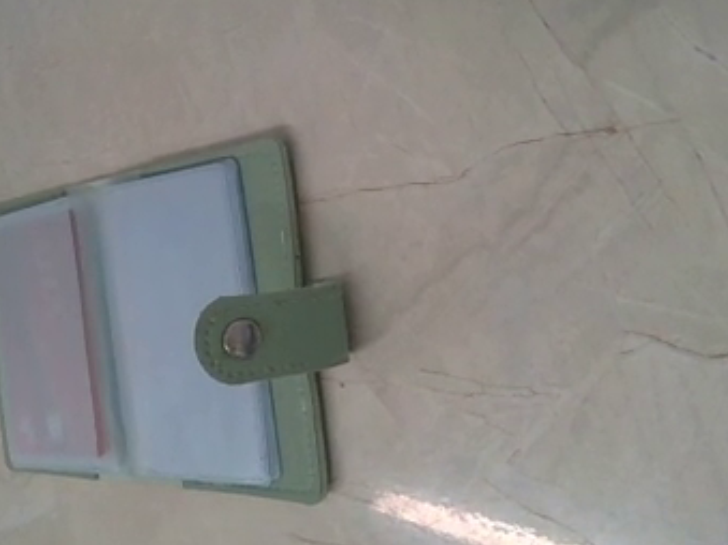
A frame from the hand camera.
Need to know if the open card holder at x=183, y=288 is further from the camera than the spot at pixel x=724, y=159.
=> Yes.
Next, the distance between the open card holder at x=183, y=288 and the spot at pixel x=602, y=436.
=> 0.129 m.
Can you tell how far the spot at pixel x=602, y=436 is from the camera?
=> 0.197 m.
Estimate how far the spot at pixel x=724, y=159 lies from the spot at pixel x=196, y=159 in the physical scene.
=> 0.145 m.
